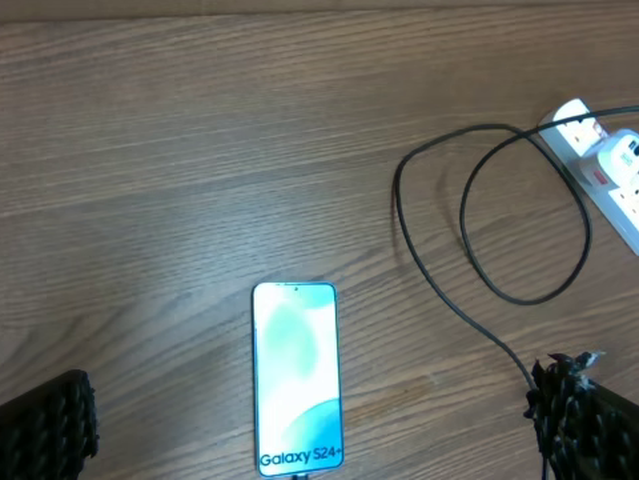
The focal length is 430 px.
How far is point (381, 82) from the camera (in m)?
0.46
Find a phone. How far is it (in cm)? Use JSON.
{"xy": [294, 307], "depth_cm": 38.0}
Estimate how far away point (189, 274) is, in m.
0.37
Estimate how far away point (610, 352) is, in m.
0.48
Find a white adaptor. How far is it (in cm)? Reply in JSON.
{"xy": [599, 160], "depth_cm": 46.1}
